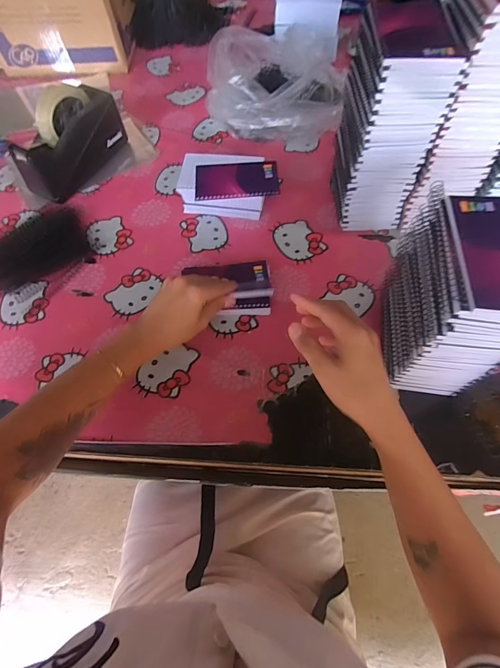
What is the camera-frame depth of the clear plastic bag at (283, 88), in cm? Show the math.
Edge pixels: (207, 79), (345, 79)
Real size across the line of sight ≈ 26.2 cm
Size in pixels = 345 - 207 = 138 px
Focal length ≈ 360 px
Distance = focal length × real size / size in pixels = 360 × 26.2 / 138 = 68.3 cm
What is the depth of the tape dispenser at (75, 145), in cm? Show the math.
Edge pixels: (11, 169), (119, 110)
Real size across the line of sight ≈ 21.5 cm
Size in pixels = √((119 - 11)² + (169 - 110)²) = 123 px
Distance = focal length × real size / size in pixels = 360 × 21.5 / 123 = 62.9 cm
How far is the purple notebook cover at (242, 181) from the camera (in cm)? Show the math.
Edge pixels: (194, 183), (279, 178)
Real size across the line of sight ≈ 13.1 cm
Size in pixels = √((279 - 194)² + (183 - 178)²) = 85 px
Distance = focal length × real size / size in pixels = 360 × 13.1 / 85 = 55.5 cm
